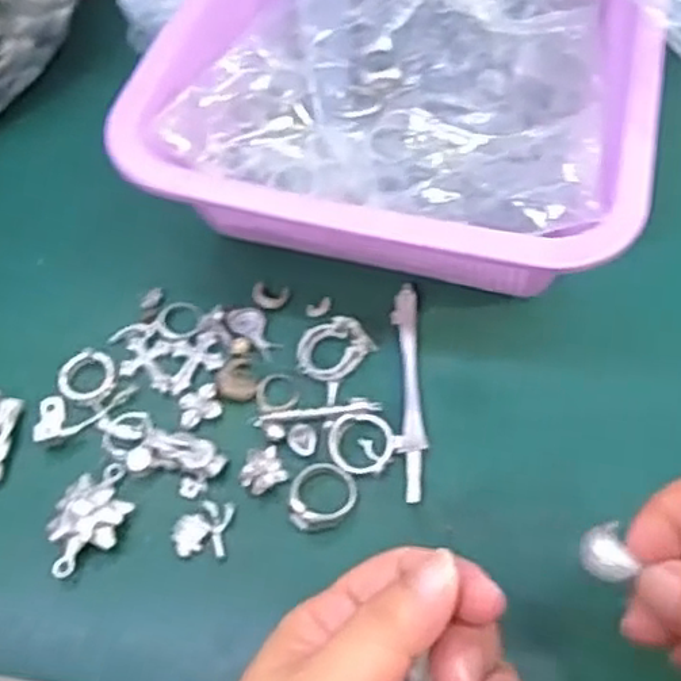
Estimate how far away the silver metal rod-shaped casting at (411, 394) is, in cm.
35.6
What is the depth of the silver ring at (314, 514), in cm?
32.7
